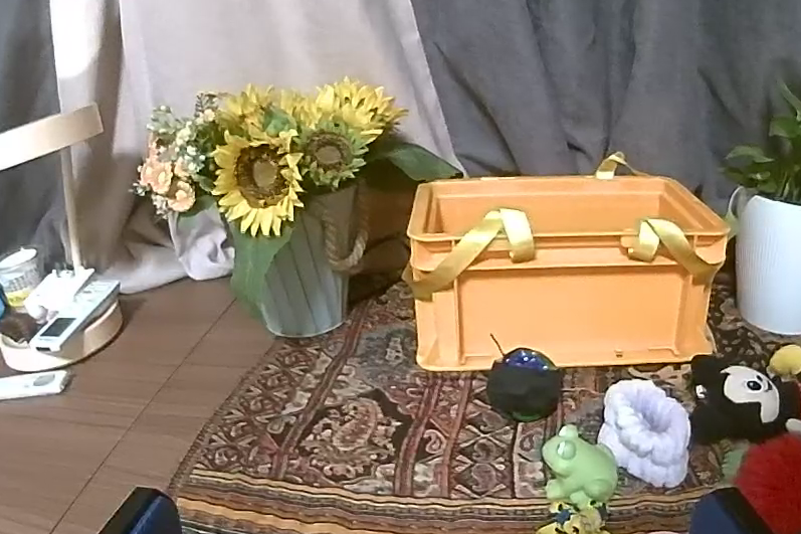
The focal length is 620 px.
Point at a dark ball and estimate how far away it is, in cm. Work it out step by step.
Location: (524, 382)
Opposite edges: (485, 386), (562, 386)
Size in the image = 562 - 485 = 77 px
Physical size: about 6.3 cm
Depth = focal length * physical size / size in the image = 620 * 6.3 / 77 = 50.7 cm
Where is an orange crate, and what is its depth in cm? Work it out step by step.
Location: (559, 277)
Opposite edges: (404, 273), (724, 262)
Size in the image = sqrt((724 - 404)^2 + (273 - 262)^2) = 320 px
Physical size: about 29.3 cm
Depth = focal length * physical size / size in the image = 620 * 29.3 / 320 = 56.8 cm
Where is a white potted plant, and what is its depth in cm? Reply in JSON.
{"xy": [795, 236], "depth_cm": 55.7}
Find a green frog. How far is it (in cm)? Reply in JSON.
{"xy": [579, 463], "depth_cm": 42.0}
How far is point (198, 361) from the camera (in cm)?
64.3
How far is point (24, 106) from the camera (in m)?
0.72
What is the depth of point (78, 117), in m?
0.59
